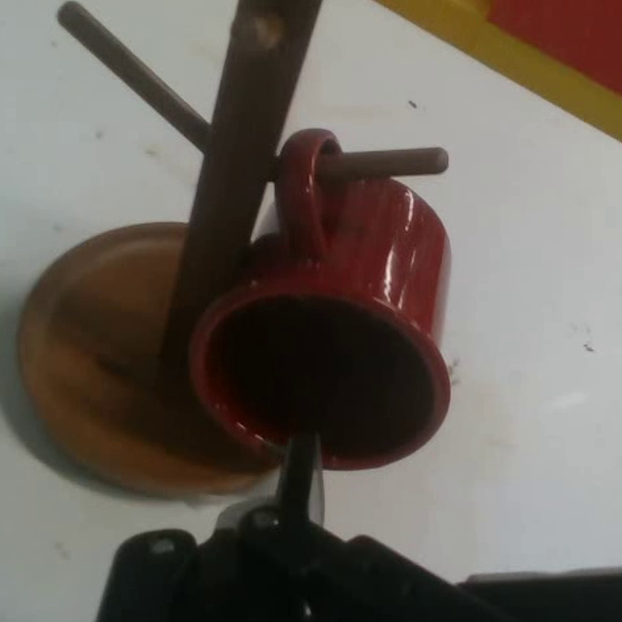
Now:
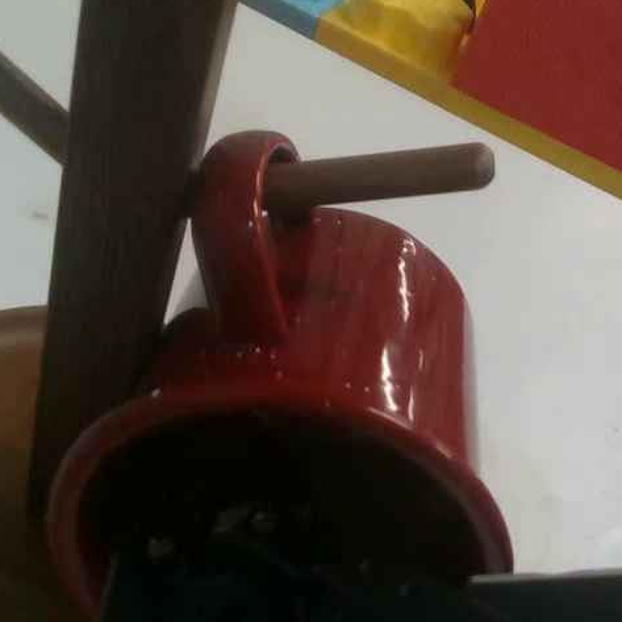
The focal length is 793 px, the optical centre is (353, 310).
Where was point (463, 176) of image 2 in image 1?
[431, 166]
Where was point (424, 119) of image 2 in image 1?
[452, 66]
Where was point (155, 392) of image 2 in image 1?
[253, 282]
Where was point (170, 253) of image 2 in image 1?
[259, 201]
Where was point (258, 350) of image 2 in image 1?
[309, 261]
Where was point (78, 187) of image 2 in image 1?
[211, 165]
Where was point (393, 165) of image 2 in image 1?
[391, 158]
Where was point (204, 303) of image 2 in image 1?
[277, 231]
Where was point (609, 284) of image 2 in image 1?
[592, 215]
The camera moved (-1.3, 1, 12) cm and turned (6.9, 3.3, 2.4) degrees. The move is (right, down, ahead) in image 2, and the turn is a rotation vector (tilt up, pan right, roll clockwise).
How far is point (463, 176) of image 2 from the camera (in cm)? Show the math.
Match in image 1: (431, 166)
Lens distortion: small
Without the rotation = (431, 166) rotated by (-6.9, -3.3, -2.4) degrees = (380, 261)
Disparity in y = 261 - 176 = 85 px
Pixels from centre = 261 - 310 = -49 px
Depth = (focal length * move down - pixels from centre * move ahead) / disparity = (793 * 1 - (-49) * 12) / 85 = (793 - (-588)) / 85 = 1381 / 85 = 16.2 cm
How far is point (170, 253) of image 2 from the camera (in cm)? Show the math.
Match in image 1: (259, 201)
Lens distortion: small
Without the rotation = (259, 201) rotated by (-6.9, -3.3, -2.4) degrees = (211, 302)
Disparity in y = 302 - 253 = 49 px
Pixels from centre = 302 - 310 = -8 px
Depth = (focal length * move down - pixels from centre * move ahead) / disparity = (793 * 1 - (-8) * 12) / 49 = (793 - (-96)) / 49 = 889 / 49 = 18.1 cm
